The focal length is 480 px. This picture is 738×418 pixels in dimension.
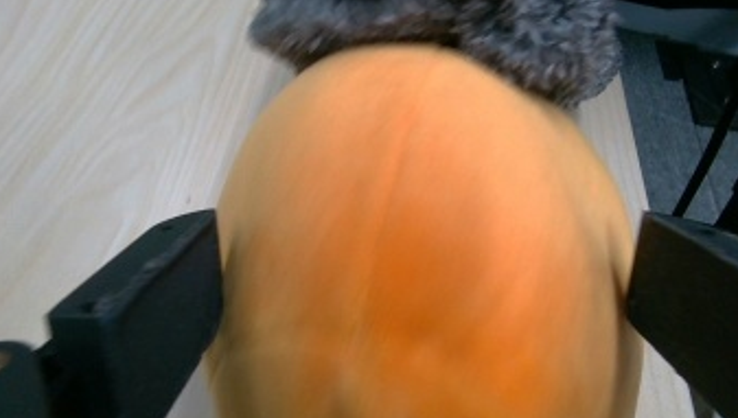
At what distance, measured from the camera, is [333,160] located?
90 mm

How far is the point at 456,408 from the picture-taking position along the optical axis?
7.8 cm

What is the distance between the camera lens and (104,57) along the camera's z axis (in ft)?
0.874

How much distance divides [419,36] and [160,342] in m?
0.086

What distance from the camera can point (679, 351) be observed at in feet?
0.271

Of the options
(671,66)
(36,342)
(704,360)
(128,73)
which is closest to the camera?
(704,360)

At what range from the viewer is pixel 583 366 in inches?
3.36

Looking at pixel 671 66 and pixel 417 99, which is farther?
pixel 671 66

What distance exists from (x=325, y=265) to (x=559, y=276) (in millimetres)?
42

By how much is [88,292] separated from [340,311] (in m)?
0.039

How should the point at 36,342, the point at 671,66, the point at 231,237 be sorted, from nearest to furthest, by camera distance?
the point at 231,237, the point at 36,342, the point at 671,66

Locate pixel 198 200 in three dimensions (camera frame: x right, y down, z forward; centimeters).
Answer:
(-7.5, -0.4, 21.3)

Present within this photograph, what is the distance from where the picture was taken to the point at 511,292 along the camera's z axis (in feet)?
0.263

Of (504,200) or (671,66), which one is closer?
(504,200)

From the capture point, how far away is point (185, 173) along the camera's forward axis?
0.221m

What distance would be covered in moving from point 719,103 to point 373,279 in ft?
4.759

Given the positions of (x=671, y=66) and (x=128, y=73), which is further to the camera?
(x=671, y=66)

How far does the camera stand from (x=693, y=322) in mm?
79

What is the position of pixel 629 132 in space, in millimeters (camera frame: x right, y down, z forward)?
(136, -40, 243)

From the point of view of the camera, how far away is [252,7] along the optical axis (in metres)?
0.295

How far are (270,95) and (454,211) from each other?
19.1 centimetres

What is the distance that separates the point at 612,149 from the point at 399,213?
0.195 m

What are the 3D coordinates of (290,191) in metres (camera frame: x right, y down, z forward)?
(-0.015, -0.003, 0.092)
